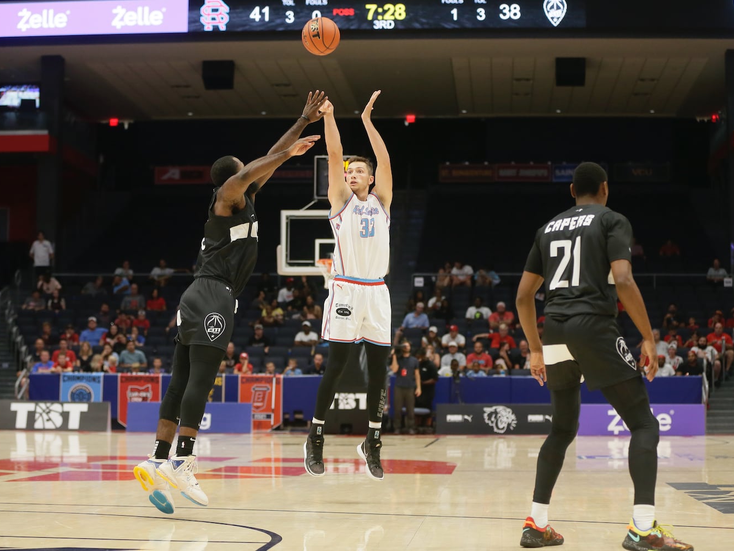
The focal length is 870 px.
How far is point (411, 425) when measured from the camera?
15.8 meters

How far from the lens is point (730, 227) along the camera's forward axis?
74.0 ft

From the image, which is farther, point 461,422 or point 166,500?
point 461,422

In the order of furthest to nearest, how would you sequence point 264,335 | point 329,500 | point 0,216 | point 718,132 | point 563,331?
1. point 0,216
2. point 718,132
3. point 264,335
4. point 329,500
5. point 563,331

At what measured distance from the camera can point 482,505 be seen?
575cm

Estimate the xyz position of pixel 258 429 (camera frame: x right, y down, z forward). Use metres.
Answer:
(-2.07, 2.94, 16.65)

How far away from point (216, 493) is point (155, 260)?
23.1m

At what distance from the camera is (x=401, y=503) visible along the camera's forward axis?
5778 mm

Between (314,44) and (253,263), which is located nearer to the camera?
(253,263)

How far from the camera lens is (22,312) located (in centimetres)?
2235

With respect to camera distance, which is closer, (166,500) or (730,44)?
(166,500)

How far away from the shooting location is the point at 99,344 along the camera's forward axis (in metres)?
20.2

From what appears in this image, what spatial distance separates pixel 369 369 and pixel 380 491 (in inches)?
35.9

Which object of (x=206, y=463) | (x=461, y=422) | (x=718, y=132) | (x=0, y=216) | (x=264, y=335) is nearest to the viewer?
(x=206, y=463)

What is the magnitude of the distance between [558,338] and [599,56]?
19.5 meters

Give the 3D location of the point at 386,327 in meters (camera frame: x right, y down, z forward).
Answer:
(0.15, 0.39, 6.54)

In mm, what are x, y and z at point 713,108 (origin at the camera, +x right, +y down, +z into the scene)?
(11362, -5456, 28579)

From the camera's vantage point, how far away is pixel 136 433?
50.9 ft

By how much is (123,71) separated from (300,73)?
16.7 ft

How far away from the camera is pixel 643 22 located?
20206 millimetres

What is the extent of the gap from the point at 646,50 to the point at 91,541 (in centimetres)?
2070

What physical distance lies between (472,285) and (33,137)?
1260cm

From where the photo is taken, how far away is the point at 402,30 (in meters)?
20.7
